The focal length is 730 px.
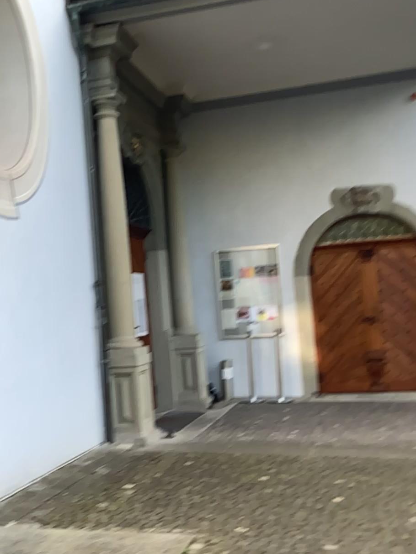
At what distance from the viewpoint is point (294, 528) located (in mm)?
4349

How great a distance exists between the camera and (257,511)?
15.4ft

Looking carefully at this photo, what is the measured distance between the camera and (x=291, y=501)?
16.1 ft

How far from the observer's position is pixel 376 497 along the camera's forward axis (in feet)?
16.2
